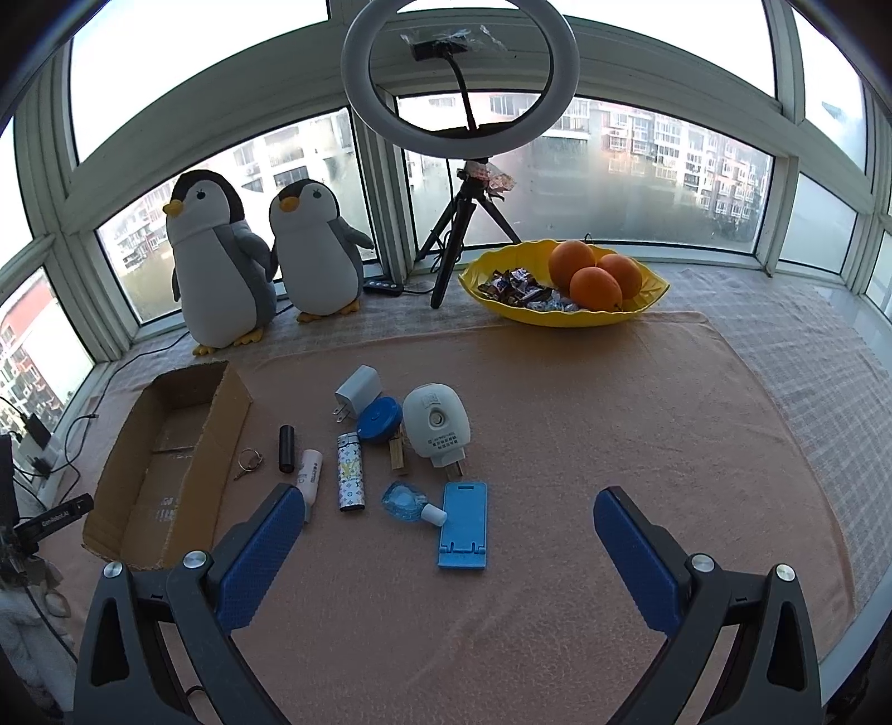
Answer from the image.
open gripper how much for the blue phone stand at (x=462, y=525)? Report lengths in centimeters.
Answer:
To grasp the blue phone stand at (x=462, y=525), the gripper must open about 3.5 cm.
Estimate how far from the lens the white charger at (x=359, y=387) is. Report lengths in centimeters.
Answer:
The white charger at (x=359, y=387) lies at roughly 34.1 cm from the camera.
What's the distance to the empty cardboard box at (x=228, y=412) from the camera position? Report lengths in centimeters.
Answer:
The empty cardboard box at (x=228, y=412) has a depth from the camera of 32.8 cm.
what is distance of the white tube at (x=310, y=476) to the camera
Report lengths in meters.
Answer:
The distance from the camera to the white tube at (x=310, y=476) is 0.289 m.
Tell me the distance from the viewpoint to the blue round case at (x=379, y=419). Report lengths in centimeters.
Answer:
In camera coordinates, the blue round case at (x=379, y=419) has a depth of 32.4 cm.
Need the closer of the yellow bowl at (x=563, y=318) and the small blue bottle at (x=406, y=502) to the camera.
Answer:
Comparing how far the yellow bowl at (x=563, y=318) and the small blue bottle at (x=406, y=502) are from the camera, the nearer is the small blue bottle.
